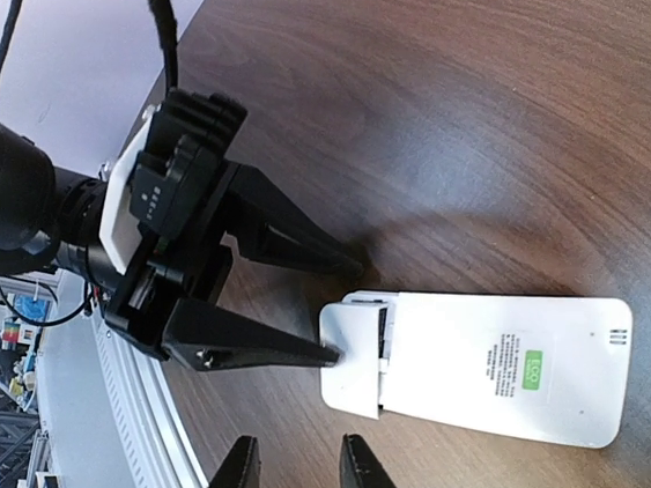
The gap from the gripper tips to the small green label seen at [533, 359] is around 9.3 cm.
